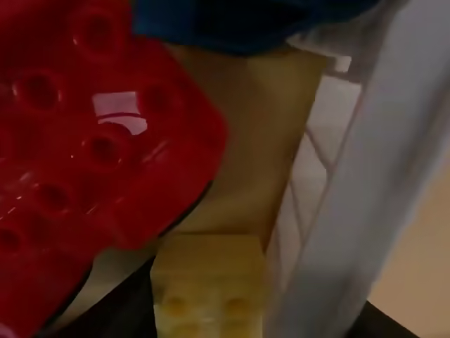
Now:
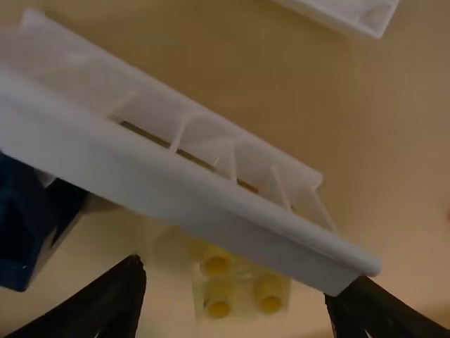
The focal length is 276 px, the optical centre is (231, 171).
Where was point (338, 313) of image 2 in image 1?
on the gripper
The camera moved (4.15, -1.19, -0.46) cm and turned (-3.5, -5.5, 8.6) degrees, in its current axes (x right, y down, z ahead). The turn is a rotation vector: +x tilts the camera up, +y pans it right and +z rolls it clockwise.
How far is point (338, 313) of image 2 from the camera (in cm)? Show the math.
Same point in image 1: it moves with the camera, so can't triangulate
Depth ~ 8.3 cm
